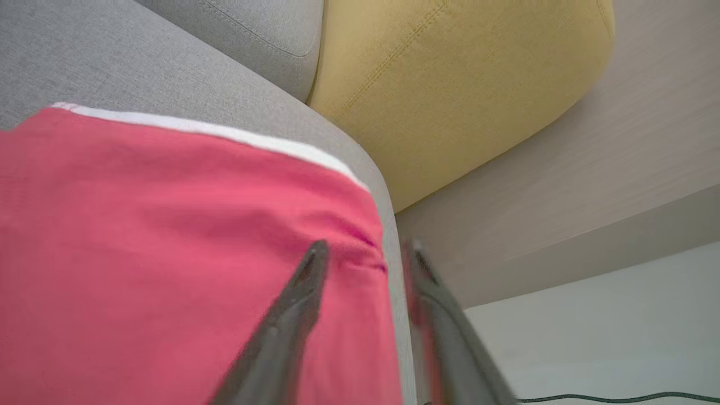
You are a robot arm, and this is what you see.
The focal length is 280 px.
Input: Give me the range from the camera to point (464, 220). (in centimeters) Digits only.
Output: 54.4
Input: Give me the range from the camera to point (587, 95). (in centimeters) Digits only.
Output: 44.1
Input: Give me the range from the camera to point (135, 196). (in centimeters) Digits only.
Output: 15.4
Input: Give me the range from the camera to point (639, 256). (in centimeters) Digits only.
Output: 48.6
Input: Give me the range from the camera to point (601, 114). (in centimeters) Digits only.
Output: 41.9
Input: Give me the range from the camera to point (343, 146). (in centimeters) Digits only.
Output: 38.5
